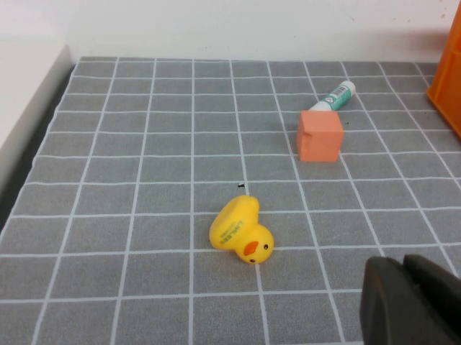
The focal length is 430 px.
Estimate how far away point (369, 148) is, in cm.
44.8
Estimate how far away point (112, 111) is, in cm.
49.1
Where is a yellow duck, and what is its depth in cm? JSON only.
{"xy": [240, 230], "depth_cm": 30.8}
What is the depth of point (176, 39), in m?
0.59
